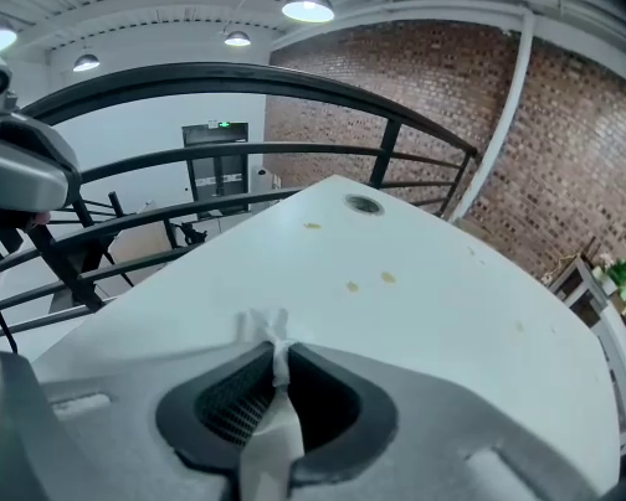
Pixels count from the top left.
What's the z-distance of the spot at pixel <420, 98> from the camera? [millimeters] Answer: roughly 1772 millimeters
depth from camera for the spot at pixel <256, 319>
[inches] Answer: roughly 4.6 inches
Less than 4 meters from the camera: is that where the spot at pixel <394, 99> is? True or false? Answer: true
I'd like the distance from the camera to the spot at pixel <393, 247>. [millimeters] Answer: roughly 216 millimeters
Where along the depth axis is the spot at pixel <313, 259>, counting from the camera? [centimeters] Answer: roughly 17.5 centimeters
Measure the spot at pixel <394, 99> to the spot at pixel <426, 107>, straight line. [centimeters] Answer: roughly 47.2 centimeters
